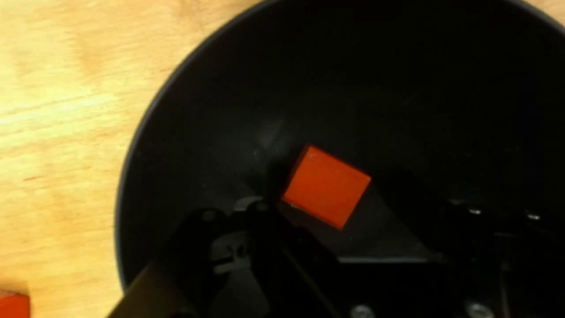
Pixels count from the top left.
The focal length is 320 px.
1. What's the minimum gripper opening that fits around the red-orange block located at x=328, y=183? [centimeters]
3.0 centimeters
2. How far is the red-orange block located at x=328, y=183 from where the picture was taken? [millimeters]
139 millimeters
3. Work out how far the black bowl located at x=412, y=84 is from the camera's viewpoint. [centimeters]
14.3 centimeters
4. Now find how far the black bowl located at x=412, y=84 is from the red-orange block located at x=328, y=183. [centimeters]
5.8 centimeters
